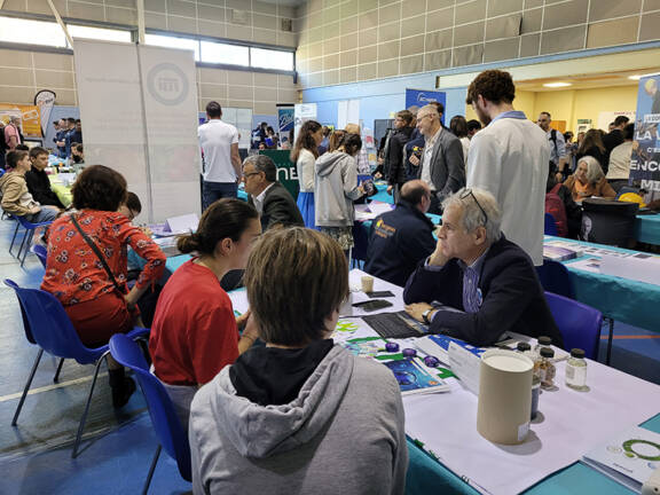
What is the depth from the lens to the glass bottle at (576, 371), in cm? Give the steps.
Edges: (576, 348), (575, 389)
Real size parallel to the image plane ≈ 11.9 cm
Size in the image = √((576 − 575)² + (389 − 348)²) = 41 px
Focal length ≈ 470 px
Distance = focal length × real size / size in the image = 470 × 11.9 / 41 = 136.4 cm
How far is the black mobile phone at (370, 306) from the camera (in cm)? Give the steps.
Edges: (352, 305), (392, 304)
Real size parallel to the image plane ≈ 17.8 cm
Size in the image = √((392 − 352)² + (305 − 304)²) = 40 px
Distance = focal length × real size / size in the image = 470 × 17.8 / 40 = 209.2 cm
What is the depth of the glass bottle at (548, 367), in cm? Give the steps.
Edges: (546, 346), (548, 388)
Real size parallel to the image plane ≈ 12.2 cm
Size in the image = √((548 − 546)² + (388 − 346)²) = 42 px
Distance = focal length × real size / size in the image = 470 × 12.2 / 42 = 136.5 cm
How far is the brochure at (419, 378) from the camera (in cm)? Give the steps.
Edges: (382, 362), (448, 389)
Real size parallel to the image plane ≈ 21.2 cm
Size in the image = √((448 − 382)² + (389 − 362)²) = 71 px
Distance = focal length × real size / size in the image = 470 × 21.2 / 71 = 140.3 cm
